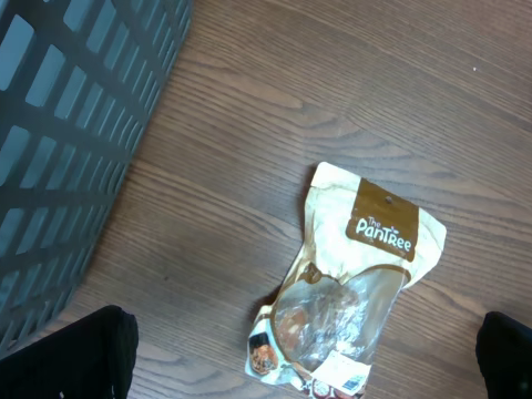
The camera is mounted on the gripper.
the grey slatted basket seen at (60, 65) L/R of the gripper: left
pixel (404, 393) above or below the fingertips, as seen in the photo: below
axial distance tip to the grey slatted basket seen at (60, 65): 0.101 m
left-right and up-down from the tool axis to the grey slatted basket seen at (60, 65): left: 0.110 m, up: 0.056 m
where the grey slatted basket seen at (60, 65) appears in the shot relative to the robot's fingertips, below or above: above
